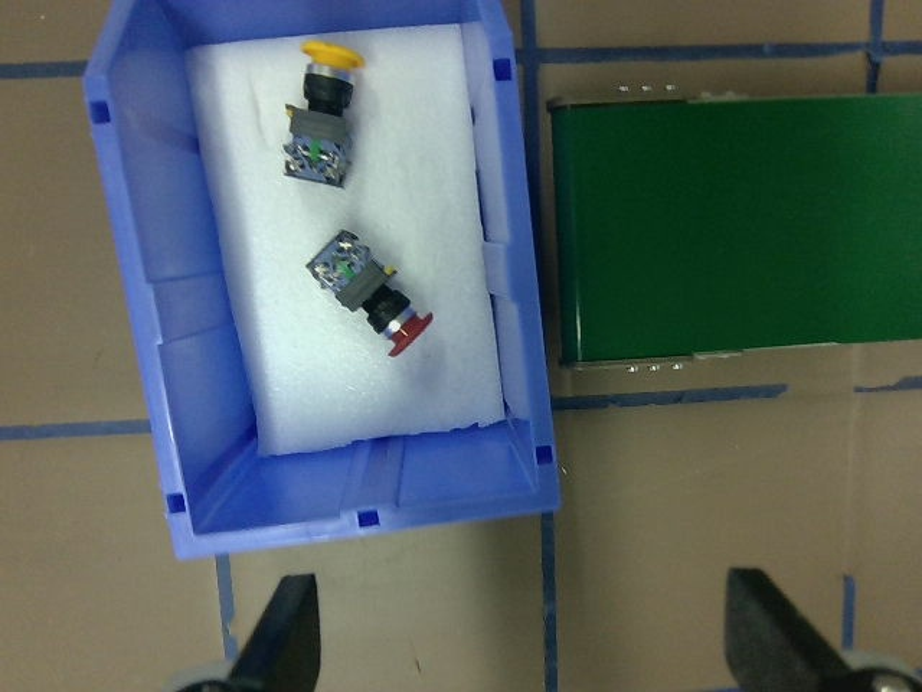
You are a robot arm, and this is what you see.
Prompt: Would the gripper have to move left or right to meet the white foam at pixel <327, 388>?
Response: Left.

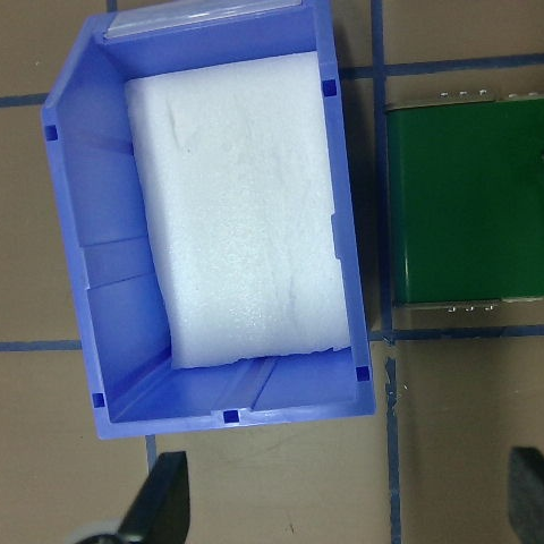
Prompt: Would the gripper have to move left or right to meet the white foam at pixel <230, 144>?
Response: Left.

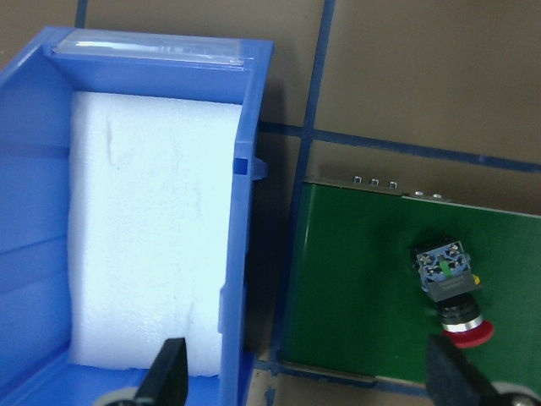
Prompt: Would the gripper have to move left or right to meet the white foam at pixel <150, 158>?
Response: Left.

